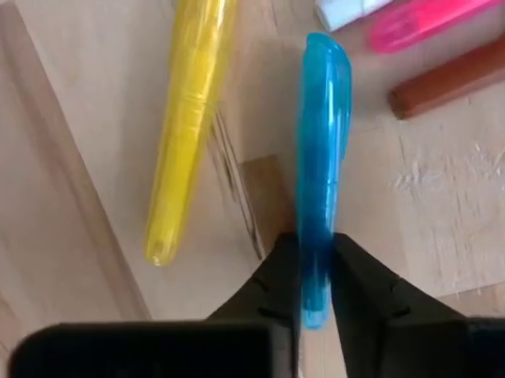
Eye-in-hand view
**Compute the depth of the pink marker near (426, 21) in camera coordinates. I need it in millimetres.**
70 millimetres.

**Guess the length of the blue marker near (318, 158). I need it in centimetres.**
7.5 centimetres.

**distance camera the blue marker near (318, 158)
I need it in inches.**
3.1 inches.

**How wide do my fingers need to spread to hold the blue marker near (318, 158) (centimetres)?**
1.0 centimetres.

